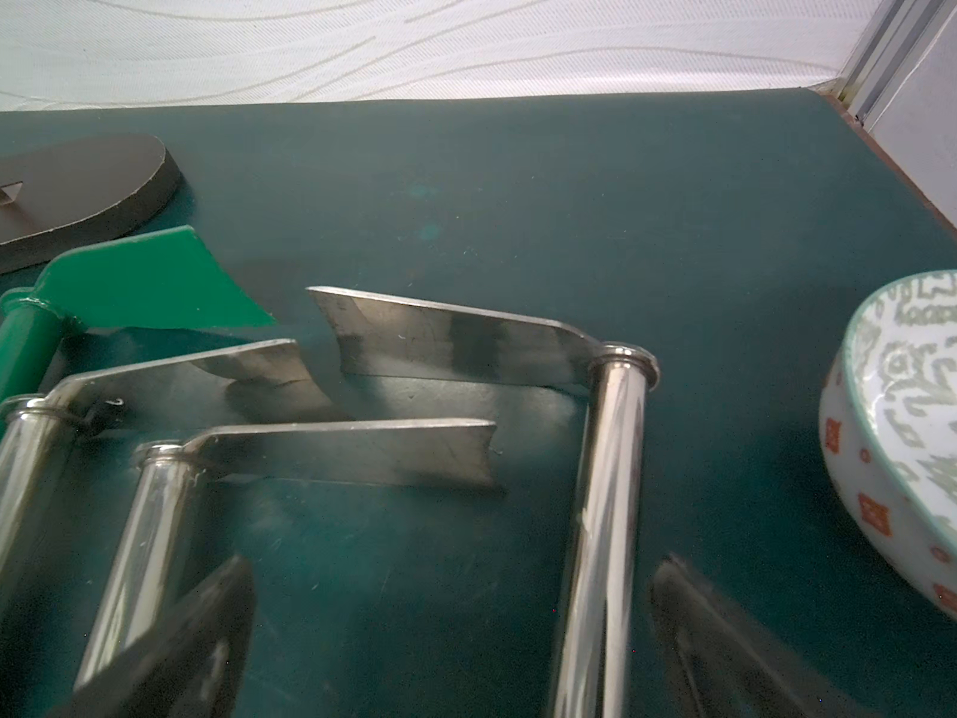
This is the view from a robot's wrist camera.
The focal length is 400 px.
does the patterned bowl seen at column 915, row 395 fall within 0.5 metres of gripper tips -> Yes.
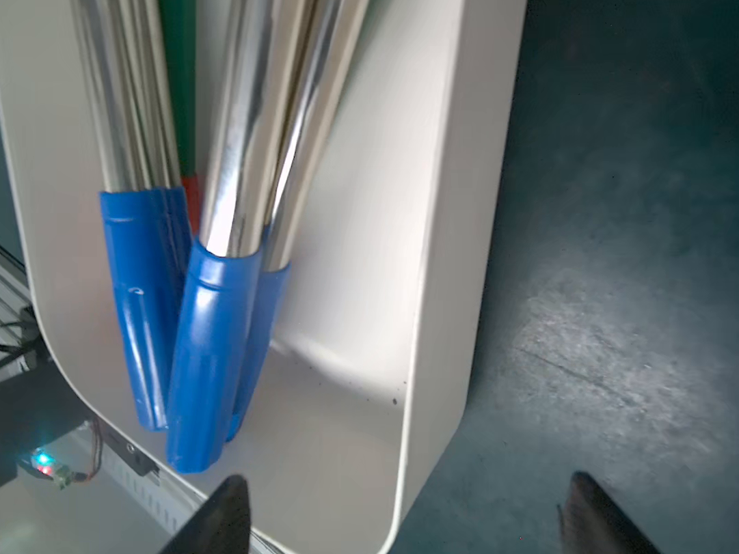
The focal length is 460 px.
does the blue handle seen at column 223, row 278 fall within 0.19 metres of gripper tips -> Yes.
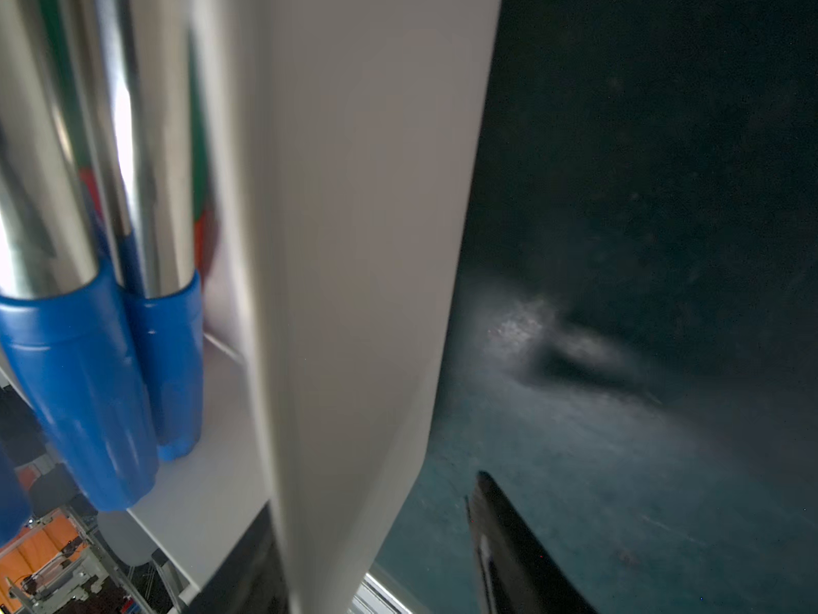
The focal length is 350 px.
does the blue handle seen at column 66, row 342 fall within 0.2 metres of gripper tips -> Yes.
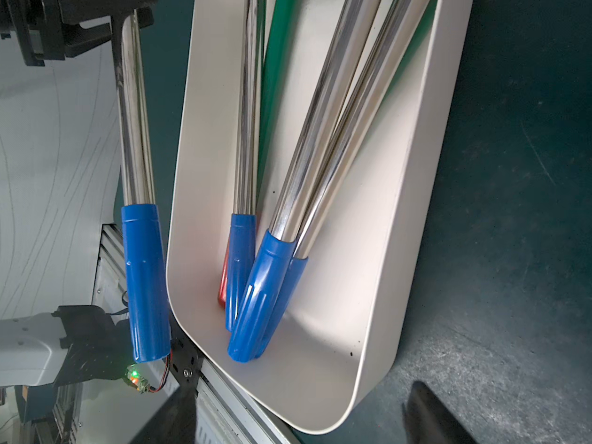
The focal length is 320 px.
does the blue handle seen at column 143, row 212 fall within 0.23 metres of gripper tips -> Yes.
